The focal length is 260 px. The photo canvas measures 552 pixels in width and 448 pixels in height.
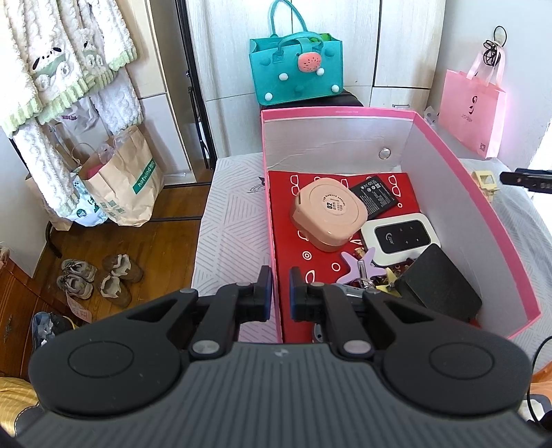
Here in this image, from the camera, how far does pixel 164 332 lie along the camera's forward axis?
0.203 feet

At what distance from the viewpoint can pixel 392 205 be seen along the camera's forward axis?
30.4cm

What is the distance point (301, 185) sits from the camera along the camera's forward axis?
316 mm

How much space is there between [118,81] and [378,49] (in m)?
1.065

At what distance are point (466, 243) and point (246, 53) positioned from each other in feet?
2.977

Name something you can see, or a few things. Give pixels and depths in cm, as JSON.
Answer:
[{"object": "battery", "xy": [378, 196], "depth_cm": 30.9}, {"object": "router", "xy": [400, 238], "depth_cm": 27.1}, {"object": "pink box", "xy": [483, 214], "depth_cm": 18.9}, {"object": "peach case", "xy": [328, 214], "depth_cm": 25.6}, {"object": "bare red liner", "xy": [286, 221], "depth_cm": 27.5}]

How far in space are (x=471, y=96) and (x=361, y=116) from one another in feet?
2.670

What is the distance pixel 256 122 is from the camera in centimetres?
103.3

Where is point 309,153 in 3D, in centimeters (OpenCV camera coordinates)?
(3.9, -7.9, 32.9)

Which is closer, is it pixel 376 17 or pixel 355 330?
pixel 355 330

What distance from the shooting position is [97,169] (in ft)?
2.660

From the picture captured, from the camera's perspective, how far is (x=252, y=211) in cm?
31.2

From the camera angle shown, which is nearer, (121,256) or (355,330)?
(355,330)

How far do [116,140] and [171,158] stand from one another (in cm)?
37.8

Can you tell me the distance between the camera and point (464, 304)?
18.4 cm

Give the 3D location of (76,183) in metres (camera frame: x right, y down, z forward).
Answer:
(-0.806, -0.121, 0.774)

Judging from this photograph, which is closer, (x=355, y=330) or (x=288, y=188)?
(x=355, y=330)

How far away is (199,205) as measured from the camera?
1.247m
